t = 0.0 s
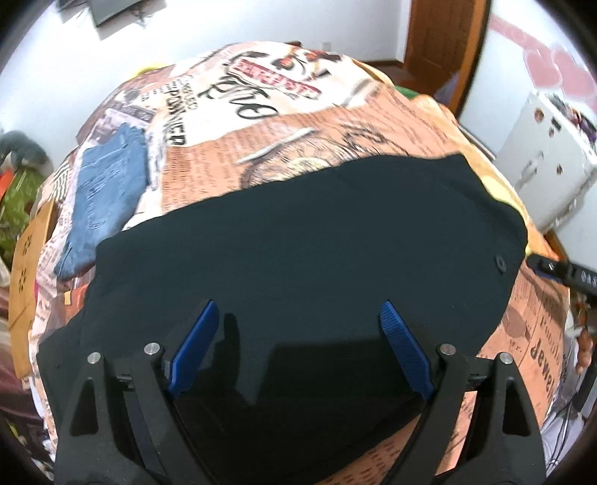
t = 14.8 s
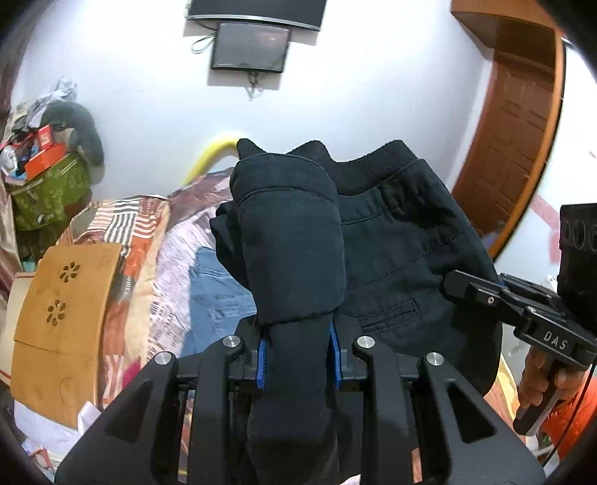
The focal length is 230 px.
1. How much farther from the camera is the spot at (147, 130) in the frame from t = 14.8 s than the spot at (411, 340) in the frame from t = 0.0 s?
95.2 centimeters
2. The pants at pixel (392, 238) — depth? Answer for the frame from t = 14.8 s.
approximately 15.6 centimeters
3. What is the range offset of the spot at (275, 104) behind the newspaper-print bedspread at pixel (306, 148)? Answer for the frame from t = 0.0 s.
approximately 5.3 centimeters
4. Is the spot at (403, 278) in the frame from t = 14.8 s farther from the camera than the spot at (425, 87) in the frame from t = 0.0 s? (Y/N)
N
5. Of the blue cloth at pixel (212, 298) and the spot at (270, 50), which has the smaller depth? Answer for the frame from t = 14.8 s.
the blue cloth at pixel (212, 298)
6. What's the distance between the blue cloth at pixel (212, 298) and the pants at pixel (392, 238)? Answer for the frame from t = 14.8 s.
approximately 37.1 centimeters
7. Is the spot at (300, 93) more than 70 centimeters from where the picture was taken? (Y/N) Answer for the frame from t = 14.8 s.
Y
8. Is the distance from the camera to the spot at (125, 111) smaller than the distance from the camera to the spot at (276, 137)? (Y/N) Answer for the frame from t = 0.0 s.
N
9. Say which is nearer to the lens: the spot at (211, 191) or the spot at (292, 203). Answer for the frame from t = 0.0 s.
the spot at (292, 203)
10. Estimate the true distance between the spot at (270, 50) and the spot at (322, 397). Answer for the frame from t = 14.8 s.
approximately 138.7 centimeters
